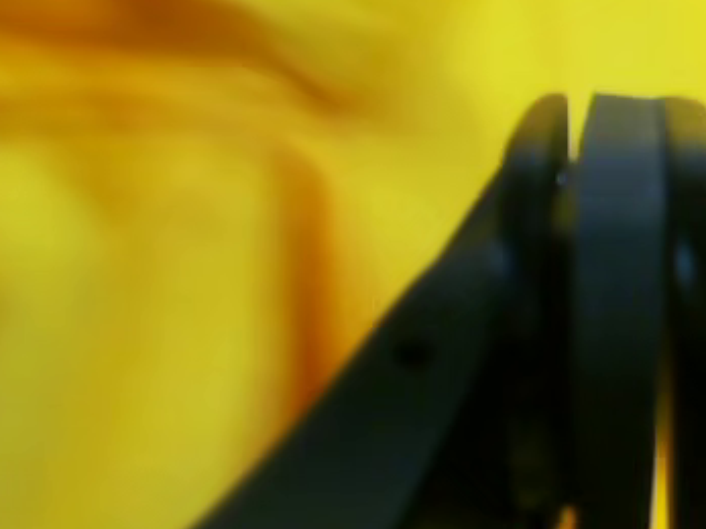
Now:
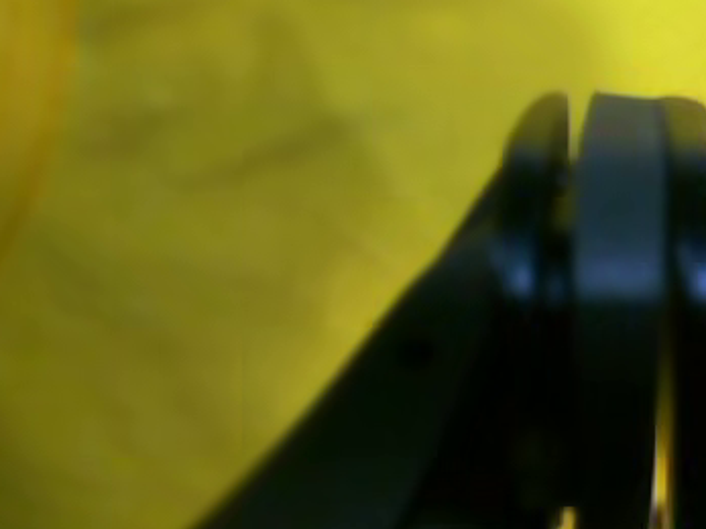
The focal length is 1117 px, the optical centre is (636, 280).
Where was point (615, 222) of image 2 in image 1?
on the gripper
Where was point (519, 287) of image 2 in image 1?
on the gripper
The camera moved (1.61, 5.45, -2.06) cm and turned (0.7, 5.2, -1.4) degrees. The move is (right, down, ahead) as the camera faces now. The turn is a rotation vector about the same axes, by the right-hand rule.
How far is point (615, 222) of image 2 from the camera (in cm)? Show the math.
In image 1: it moves with the camera, so can't triangulate
Estimated depth: about 9.0 cm
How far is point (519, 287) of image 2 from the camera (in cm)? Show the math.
In image 1: it moves with the camera, so can't triangulate
Estimated depth: about 9.2 cm
